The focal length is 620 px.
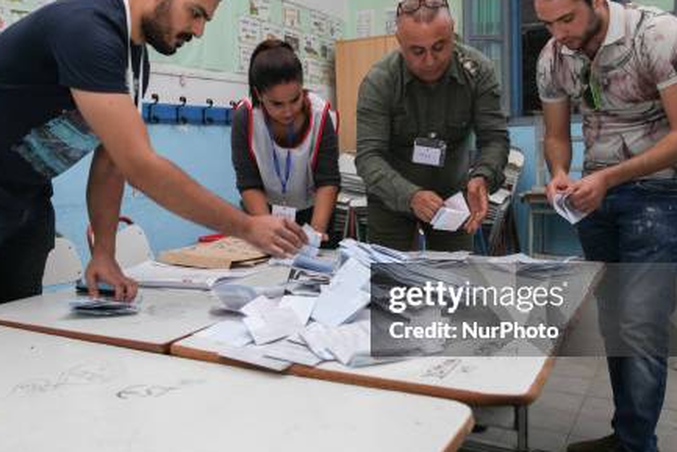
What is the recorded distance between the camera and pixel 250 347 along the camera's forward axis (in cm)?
99

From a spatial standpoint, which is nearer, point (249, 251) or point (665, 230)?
point (665, 230)

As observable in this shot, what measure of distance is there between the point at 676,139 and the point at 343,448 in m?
1.15

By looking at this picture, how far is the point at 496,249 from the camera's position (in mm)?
4237

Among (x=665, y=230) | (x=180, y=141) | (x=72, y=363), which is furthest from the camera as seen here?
(x=180, y=141)

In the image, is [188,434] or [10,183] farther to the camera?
[10,183]

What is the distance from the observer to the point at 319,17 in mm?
4499

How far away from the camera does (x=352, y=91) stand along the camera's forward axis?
4.47m

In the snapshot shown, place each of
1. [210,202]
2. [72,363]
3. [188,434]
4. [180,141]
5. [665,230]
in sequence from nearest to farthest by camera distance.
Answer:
1. [188,434]
2. [72,363]
3. [210,202]
4. [665,230]
5. [180,141]

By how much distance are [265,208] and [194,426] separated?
1.36 m

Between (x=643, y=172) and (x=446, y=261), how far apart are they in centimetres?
55

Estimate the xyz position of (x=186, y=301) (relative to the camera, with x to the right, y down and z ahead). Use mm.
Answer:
(-335, 166, 1354)

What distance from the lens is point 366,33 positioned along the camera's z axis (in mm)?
4860

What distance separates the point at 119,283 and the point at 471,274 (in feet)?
2.46

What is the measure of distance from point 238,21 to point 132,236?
6.56ft

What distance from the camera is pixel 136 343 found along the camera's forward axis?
1.05 meters

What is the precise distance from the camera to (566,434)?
7.02 feet

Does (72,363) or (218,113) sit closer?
(72,363)

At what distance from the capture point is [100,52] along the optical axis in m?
1.09

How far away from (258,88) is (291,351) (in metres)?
1.17

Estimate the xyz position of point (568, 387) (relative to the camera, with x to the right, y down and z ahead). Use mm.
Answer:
(900, 633, 2565)

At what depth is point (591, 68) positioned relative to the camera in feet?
5.17

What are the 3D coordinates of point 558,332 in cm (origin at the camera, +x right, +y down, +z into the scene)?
(36, 17, 106)
